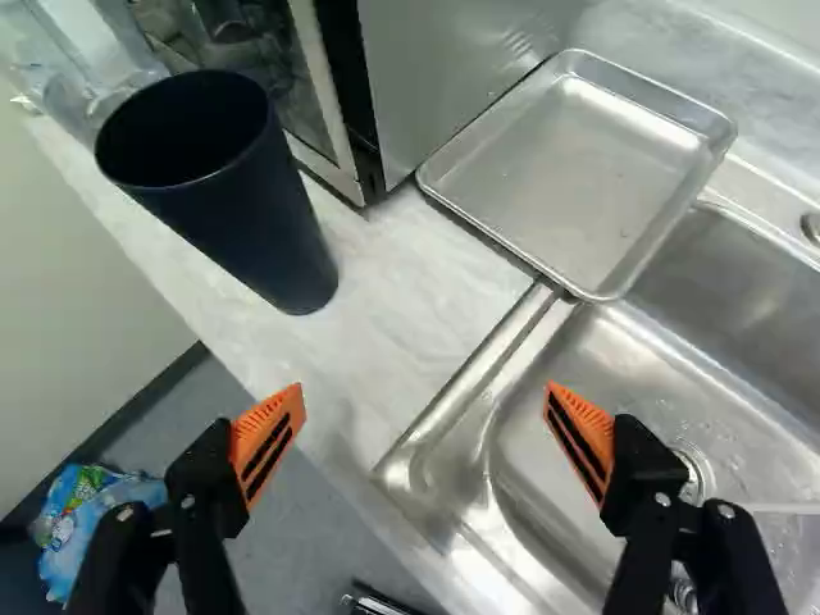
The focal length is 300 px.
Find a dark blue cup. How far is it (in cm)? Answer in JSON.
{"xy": [244, 192], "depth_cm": 15.2}
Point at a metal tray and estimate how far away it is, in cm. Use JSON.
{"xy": [578, 168], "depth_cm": 34.3}
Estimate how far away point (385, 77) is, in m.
0.213
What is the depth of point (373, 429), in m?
0.254
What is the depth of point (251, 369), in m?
0.273
